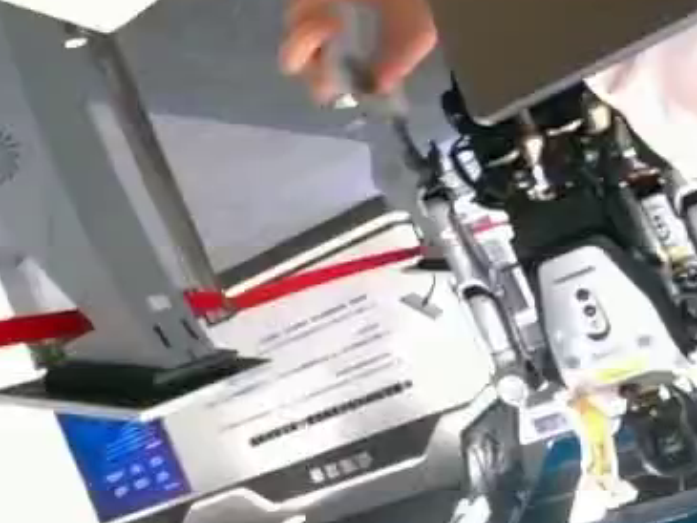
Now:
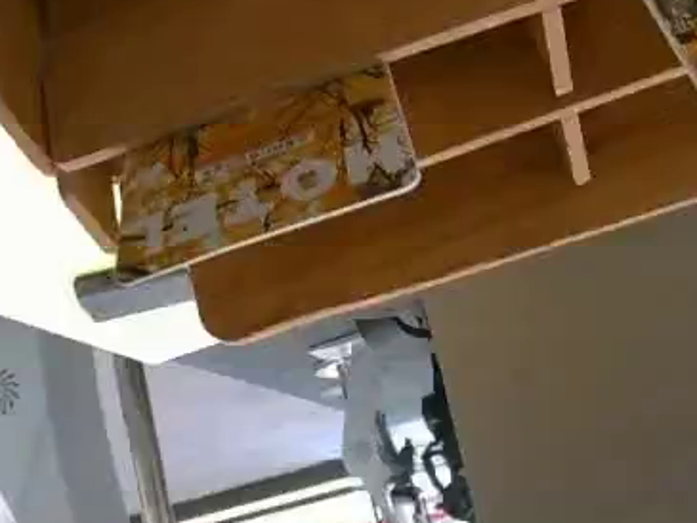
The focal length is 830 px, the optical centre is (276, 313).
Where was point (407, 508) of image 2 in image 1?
[441, 209]
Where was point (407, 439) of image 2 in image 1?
[432, 143]
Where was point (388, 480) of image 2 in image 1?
[418, 185]
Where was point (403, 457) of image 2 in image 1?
[431, 160]
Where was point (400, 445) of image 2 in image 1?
[425, 150]
